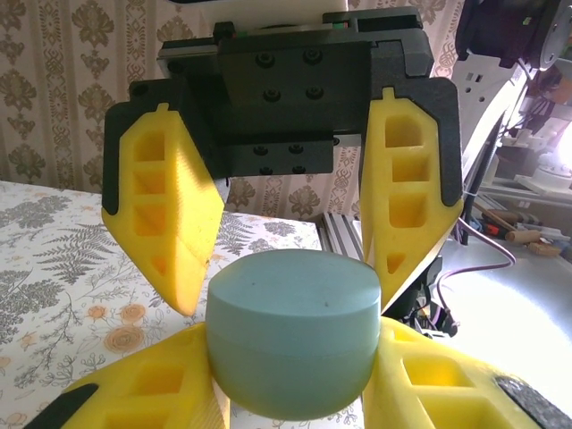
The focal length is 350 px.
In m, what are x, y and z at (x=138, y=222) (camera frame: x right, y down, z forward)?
(-0.048, 0.002, 0.110)

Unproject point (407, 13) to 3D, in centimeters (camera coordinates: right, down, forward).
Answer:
(4.2, -7.1, 12.1)

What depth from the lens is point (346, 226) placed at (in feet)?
2.37

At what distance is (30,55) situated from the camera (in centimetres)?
60.8

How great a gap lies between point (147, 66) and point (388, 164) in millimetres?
647

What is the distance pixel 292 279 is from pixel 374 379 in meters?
0.03

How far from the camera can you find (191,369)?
0.221 ft

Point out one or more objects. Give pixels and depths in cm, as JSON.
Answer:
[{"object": "case", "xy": [290, 332], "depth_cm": 6.2}]

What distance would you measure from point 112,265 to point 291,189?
0.38m

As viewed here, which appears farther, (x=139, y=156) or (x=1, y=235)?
(x=1, y=235)

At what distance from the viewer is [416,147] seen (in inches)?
4.04

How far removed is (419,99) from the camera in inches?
4.15

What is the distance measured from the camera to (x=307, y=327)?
0.06 metres

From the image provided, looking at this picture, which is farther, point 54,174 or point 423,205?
point 54,174

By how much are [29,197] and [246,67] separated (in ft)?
2.16

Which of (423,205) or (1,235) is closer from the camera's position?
(423,205)

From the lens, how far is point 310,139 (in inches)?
5.93

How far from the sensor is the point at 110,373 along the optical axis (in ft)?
0.21
